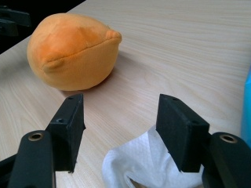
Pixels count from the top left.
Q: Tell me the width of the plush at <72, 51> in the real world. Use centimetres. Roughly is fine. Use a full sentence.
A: The plush at <72, 51> is roughly 12cm across.
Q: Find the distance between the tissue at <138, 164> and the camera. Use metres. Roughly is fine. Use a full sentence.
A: In this image, the depth of the tissue at <138, 164> is roughly 0.16m.
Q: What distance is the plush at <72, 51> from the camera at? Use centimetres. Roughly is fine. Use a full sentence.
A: The z-distance from the camera to the plush at <72, 51> is 20cm.
